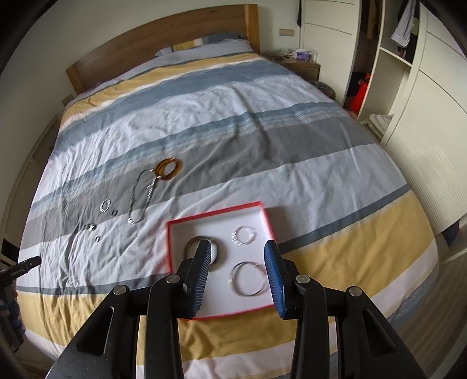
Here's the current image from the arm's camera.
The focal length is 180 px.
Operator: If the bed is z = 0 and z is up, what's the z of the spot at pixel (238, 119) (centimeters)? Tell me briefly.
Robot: Its height is 0.0 cm.
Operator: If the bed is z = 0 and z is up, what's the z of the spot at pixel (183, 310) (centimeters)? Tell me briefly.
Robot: It's 27.5 cm up.
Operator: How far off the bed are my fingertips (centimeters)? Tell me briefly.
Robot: The tips are 22.2 cm up.
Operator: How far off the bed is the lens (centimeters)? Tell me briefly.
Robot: It's 35.1 cm up.
